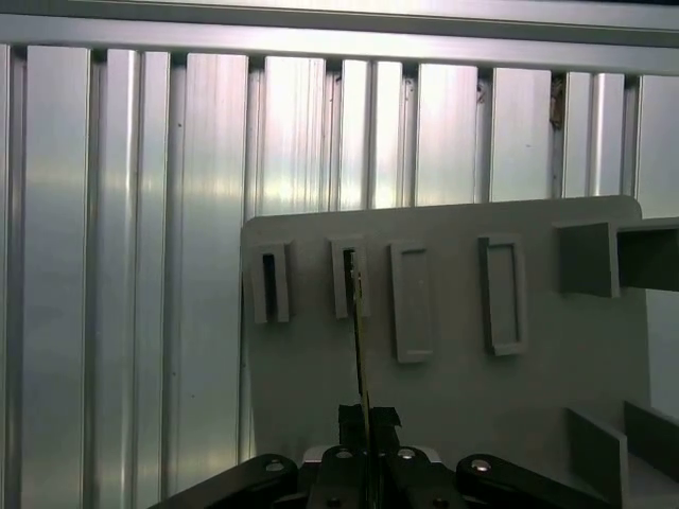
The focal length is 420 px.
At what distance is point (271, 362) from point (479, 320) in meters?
0.107

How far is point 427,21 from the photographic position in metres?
0.217

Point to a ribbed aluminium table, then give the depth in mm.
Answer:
(128, 266), 215 mm

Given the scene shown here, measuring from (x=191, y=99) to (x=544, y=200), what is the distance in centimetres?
18.9

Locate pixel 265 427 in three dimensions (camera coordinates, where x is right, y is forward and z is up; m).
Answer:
(-0.036, 0.211, -0.084)

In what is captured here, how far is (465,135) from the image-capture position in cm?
22.0

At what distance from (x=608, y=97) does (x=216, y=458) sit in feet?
0.925

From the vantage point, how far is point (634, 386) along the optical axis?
21.7 centimetres

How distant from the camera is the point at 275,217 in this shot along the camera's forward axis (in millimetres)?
208

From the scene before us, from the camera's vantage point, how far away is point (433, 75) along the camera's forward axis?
21.8cm

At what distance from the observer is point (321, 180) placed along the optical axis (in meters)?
0.218

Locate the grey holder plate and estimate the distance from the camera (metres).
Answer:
(456, 403), 0.213 metres

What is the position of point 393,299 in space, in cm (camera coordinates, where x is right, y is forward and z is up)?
(2.8, 21.0, -1.9)

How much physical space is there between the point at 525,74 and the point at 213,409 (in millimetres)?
240

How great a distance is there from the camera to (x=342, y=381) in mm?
211

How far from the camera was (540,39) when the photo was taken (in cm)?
22.1
